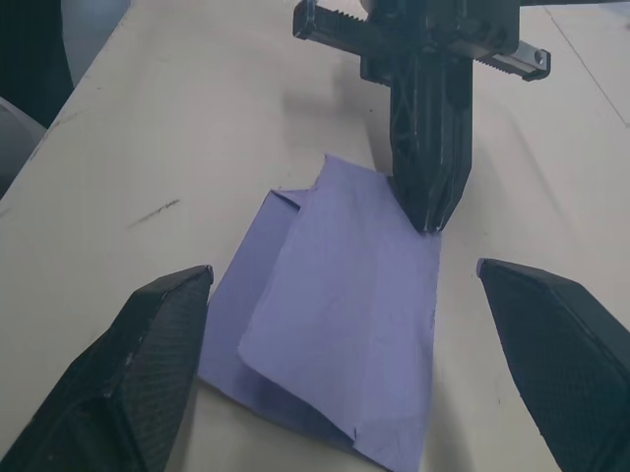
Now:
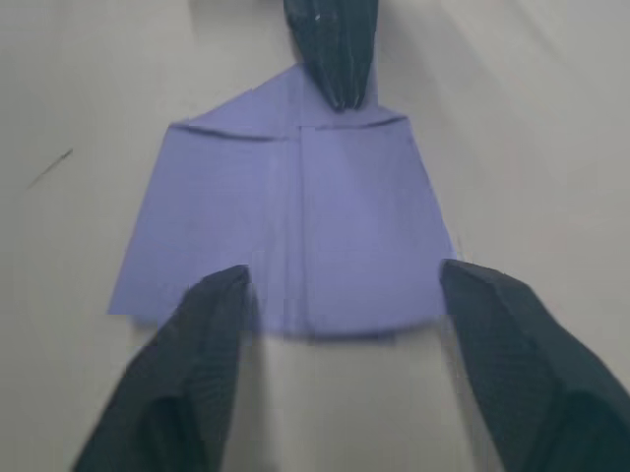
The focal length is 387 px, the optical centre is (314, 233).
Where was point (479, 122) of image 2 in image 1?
hidden
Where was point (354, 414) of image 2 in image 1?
out of view
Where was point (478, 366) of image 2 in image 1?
on the gripper
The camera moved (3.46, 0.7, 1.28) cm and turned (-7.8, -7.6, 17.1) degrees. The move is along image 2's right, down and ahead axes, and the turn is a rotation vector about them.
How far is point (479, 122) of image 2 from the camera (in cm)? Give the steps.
Match in image 1: hidden, so can't triangulate
Estimated depth ≈ 15.0 cm
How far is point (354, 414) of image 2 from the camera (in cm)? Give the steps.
Match in image 1: out of view, so can't triangulate
Estimated depth ≈ 9.4 cm
